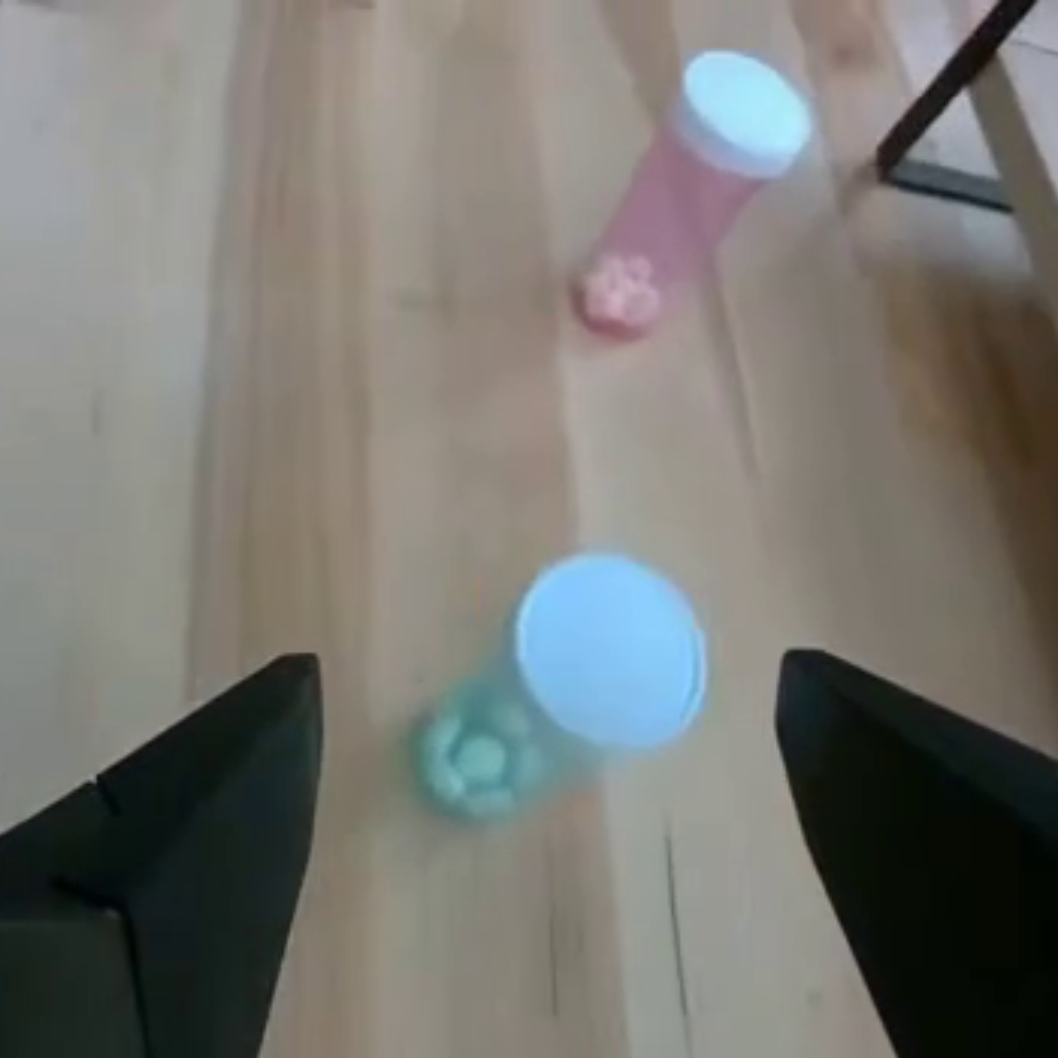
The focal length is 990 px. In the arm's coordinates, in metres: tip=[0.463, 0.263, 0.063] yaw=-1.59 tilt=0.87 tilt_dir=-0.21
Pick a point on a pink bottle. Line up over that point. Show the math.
Pink bottle: at (693, 176)
Going straight down, the gripper lands at: (551, 727)
Gap right in the picture ≈ 0.033 m
Gap up in the picture ≈ 0.111 m
Picture right, in the arm's axes = (cos(yaw), sin(yaw)) = (cos(-1.59), sin(-1.59)) = (-0.019, -1.000)
Picture up, in the arm's axes = (-sin(yaw), cos(yaw)) = (1.000, -0.019)
Move = gap right * picture right + gap up * picture up = 0.033 * (-0.019, -1.000) + 0.111 * (1.000, -0.019) = (0.110, -0.035) m
Goal = tip + move = (0.463, 0.263) + (0.110, -0.035) = (0.573, 0.228) m
Length of the move = sqrt(0.110^2 + (-0.035)^2) = 0.115 m
Already lined up (within 0.02 m)? 0.115 >= 0.02, so no
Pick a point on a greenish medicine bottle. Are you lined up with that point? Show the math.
Greenish medicine bottle: at (575, 681)
Going straight down, the gripper lands at: (551, 727)
Gap right in the picture ≈ 0.002 m
Gap up in the picture ≈ 0.006 m
Picture right, in the arm's axes = (cos(yaw), sin(yaw)) = (cos(-1.59), sin(-1.59)) = (-0.019, -1.000)
Picture up, in the arm's axes = (-sin(yaw), cos(yaw)) = (1.000, -0.019)
Move = gap right * picture right + gap up * picture up = 0.002 * (-0.019, -1.000) + 0.006 * (1.000, -0.019) = (0.006, -0.002) m
Goal = tip + move = (0.463, 0.263) + (0.006, -0.002) = (0.469, 0.261) m
Length of the move = sqrt(0.006^2 + (-0.002)^2) = 0.006 m
Lined up (within 0.02 m)? 0.006 < 0.02, so yes
